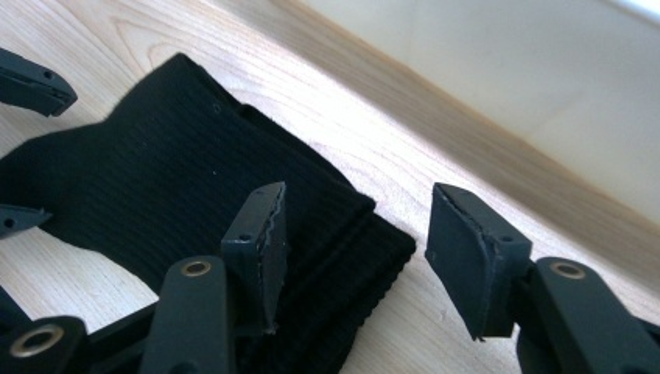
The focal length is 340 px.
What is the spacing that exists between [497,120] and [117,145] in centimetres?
14.9

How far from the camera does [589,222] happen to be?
13.1 cm

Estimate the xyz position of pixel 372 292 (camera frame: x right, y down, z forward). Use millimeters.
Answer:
(14, 33, 106)

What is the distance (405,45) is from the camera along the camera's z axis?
5.39 inches

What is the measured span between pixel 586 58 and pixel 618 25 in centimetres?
1.2

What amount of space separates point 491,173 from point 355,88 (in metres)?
0.070

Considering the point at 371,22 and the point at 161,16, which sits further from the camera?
the point at 161,16

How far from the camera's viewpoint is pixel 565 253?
0.130 meters

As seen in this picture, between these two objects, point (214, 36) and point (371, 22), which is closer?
point (371, 22)

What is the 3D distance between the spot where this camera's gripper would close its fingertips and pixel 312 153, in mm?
44

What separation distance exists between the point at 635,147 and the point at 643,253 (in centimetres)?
5.2

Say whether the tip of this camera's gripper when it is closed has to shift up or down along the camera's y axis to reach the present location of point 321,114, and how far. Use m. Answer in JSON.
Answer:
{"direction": "up", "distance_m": 0.039}

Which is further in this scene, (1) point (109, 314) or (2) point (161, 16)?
(2) point (161, 16)

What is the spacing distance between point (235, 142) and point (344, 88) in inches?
2.34

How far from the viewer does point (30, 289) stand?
14.8 centimetres

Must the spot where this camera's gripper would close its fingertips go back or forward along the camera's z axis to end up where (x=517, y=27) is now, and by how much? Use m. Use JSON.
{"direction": "back", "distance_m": 0.019}

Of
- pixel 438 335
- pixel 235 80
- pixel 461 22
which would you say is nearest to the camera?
pixel 461 22

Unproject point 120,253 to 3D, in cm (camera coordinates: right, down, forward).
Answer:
(-7.4, 2.4, 11.9)

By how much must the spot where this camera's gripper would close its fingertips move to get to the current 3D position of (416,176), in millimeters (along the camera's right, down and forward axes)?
(28, -11, 31)

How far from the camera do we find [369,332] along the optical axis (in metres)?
0.130

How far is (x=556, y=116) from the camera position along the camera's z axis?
0.113 m

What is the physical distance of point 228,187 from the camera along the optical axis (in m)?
0.123

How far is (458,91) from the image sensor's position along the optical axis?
0.457 ft

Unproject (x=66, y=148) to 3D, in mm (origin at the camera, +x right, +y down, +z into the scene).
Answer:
(-100, -14, 127)

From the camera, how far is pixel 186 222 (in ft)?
0.388

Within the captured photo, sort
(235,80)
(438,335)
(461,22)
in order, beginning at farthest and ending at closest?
(235,80) > (438,335) > (461,22)

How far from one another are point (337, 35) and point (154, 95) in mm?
88
